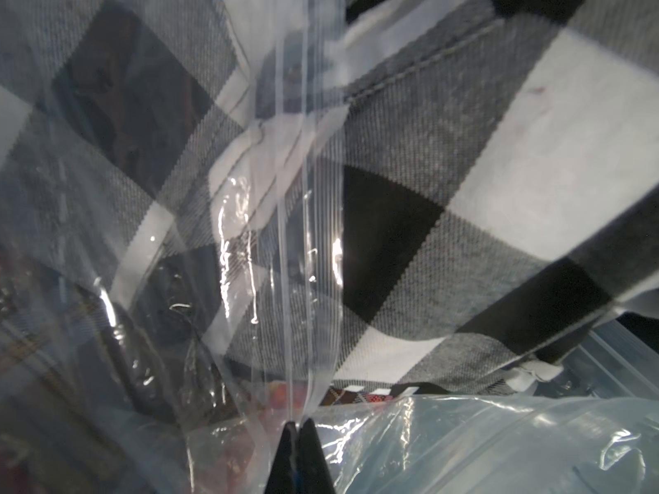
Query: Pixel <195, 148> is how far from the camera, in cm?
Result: 9.2 cm
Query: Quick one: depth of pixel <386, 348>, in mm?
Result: 126 mm
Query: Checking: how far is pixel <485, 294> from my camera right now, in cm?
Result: 10.4 cm
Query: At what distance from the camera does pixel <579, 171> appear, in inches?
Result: 2.9 in
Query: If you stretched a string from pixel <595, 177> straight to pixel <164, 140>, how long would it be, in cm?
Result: 12.6 cm
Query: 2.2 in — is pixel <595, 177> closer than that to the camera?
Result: no
